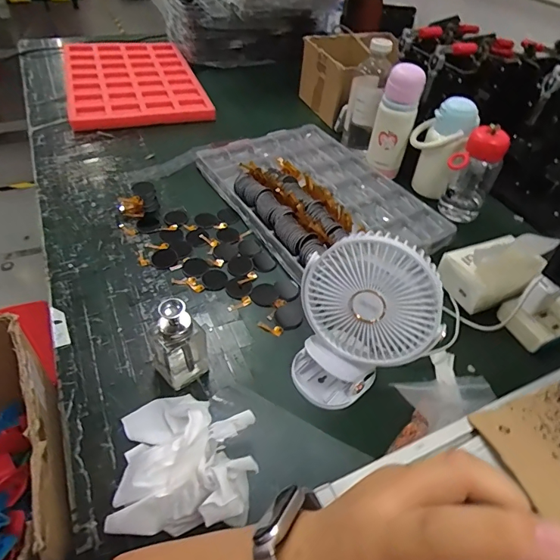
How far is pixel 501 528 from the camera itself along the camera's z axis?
13.8cm

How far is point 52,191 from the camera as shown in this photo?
83.1 centimetres

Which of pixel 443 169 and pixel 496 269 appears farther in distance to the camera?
pixel 443 169

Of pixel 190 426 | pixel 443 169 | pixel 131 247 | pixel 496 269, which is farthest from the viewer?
pixel 443 169

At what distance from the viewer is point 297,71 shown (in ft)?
3.801

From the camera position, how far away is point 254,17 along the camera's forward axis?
1240mm

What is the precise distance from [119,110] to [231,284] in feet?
2.200

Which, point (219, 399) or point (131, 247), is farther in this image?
point (131, 247)

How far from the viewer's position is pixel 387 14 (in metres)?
1.205

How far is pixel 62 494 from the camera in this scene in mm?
441

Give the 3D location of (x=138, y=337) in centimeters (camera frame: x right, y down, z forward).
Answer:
(-19.4, 7.8, 57.6)

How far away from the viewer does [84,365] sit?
1.781ft

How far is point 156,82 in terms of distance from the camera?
1.200 m

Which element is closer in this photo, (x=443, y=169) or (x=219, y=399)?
(x=219, y=399)

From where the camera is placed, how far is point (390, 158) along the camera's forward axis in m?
0.860

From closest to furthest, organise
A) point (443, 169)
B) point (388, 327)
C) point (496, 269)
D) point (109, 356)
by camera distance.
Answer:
point (388, 327) < point (109, 356) < point (496, 269) < point (443, 169)

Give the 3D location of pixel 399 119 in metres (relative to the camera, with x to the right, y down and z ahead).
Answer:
(0.230, -0.310, 0.814)

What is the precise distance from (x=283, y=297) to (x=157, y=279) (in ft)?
0.650

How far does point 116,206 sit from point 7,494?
18.74 inches

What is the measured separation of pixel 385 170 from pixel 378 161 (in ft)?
0.095

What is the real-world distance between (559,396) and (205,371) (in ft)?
1.247

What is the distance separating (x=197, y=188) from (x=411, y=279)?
1.827ft

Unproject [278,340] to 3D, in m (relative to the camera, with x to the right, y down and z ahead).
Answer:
(-0.002, 0.085, 0.587)
